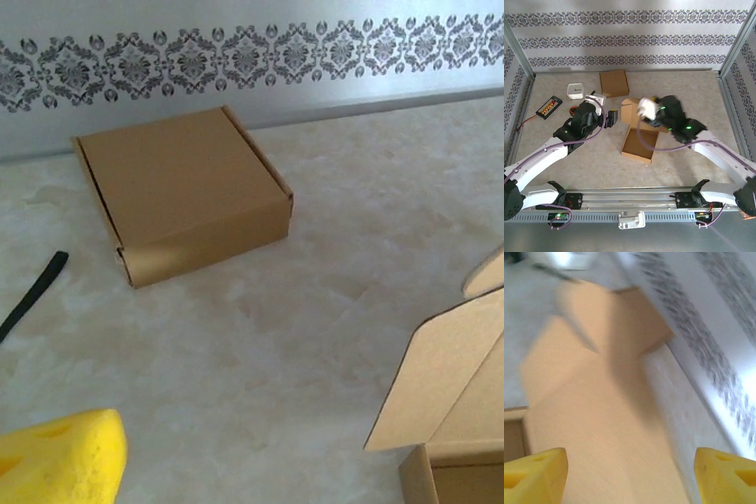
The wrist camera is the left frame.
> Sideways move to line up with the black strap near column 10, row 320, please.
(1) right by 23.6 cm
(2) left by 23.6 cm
2
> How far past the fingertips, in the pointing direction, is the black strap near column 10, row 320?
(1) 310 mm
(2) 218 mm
2
